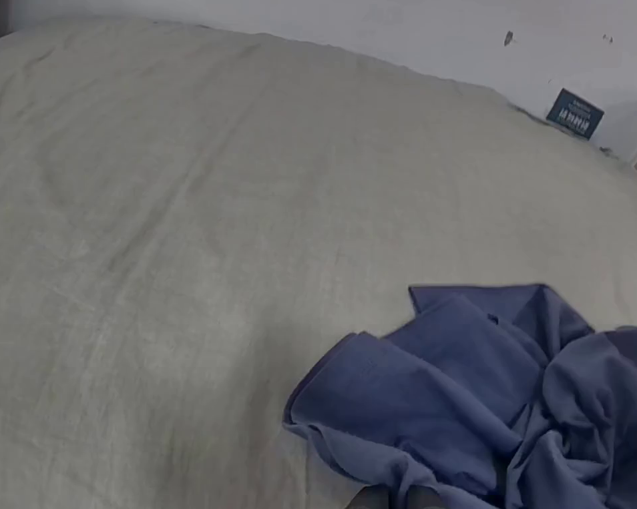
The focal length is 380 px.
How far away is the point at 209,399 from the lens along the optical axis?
19.7cm

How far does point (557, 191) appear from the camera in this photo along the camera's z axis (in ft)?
1.666

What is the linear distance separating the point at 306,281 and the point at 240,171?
14.3 cm

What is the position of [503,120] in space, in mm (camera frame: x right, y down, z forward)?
(383, -309, 732)

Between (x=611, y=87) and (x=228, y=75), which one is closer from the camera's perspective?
(x=228, y=75)

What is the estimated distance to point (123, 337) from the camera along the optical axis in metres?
0.213

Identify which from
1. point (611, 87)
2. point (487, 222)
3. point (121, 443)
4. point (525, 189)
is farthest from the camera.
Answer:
point (611, 87)

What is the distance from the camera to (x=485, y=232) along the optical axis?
366mm

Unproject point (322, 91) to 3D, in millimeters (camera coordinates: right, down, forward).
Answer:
(-2, -256, 566)

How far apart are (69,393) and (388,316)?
0.215 metres

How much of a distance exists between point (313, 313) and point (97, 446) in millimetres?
158

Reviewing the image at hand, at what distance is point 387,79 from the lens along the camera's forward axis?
0.726 meters

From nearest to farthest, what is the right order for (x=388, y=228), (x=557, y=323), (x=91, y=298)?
(x=91, y=298) < (x=557, y=323) < (x=388, y=228)

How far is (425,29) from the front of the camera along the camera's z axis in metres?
0.894

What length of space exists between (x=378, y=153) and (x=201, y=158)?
0.198 meters

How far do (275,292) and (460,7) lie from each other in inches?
38.66

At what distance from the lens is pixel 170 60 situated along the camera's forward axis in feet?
1.911

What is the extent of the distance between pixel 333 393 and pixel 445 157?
1.269 feet

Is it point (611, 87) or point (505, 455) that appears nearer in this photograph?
point (505, 455)

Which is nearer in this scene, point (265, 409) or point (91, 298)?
point (265, 409)

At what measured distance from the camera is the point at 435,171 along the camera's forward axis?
0.439 m

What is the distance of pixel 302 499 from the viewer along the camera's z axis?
0.541 ft

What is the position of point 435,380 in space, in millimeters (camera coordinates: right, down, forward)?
(63, 69, 191)
